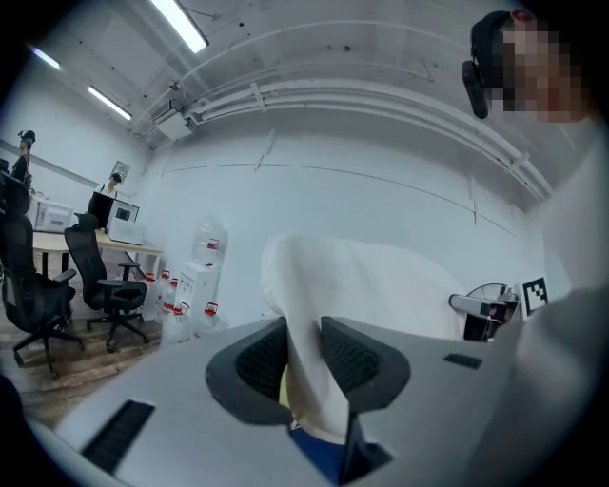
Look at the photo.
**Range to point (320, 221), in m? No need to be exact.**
1.33 m

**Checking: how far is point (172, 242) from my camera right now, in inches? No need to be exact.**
72 in

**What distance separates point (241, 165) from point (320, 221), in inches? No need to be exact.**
54 in

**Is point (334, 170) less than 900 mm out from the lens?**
Nope

